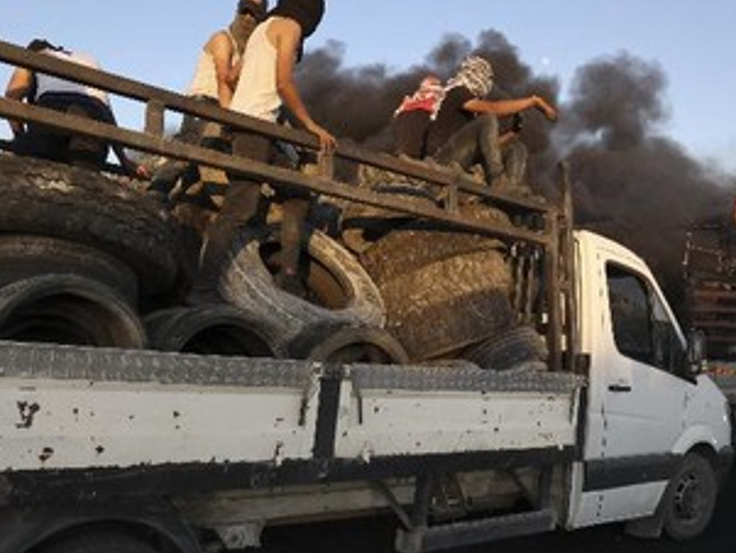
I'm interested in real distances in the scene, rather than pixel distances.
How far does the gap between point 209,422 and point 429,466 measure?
128cm

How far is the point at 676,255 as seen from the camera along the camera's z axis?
21250mm

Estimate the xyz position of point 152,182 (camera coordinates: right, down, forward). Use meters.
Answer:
(-1.40, -0.63, 5.69)

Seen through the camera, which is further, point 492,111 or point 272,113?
point 492,111

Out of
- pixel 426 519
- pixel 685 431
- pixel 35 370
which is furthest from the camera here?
pixel 685 431

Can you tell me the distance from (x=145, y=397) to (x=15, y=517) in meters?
0.57

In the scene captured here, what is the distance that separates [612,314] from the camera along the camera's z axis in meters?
5.64

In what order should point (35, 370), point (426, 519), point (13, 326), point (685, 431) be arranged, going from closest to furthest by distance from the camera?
point (35, 370), point (13, 326), point (426, 519), point (685, 431)

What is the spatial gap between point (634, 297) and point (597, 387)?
107cm

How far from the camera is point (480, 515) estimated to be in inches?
198

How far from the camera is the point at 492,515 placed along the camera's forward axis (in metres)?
5.02

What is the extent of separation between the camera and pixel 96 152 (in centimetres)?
513

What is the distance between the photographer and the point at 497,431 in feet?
14.9

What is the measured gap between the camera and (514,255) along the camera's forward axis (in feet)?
18.3

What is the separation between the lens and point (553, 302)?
5.11m

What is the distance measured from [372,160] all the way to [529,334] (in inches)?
63.4

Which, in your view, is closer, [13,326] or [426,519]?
[13,326]

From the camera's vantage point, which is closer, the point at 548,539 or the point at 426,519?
the point at 426,519

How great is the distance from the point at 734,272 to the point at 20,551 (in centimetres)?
936

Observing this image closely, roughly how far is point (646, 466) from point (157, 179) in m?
3.79

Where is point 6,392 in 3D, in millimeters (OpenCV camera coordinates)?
(-1171, 372, 2913)

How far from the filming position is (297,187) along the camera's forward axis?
4.16 metres

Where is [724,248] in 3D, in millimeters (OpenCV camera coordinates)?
(4637, -362, 10616)
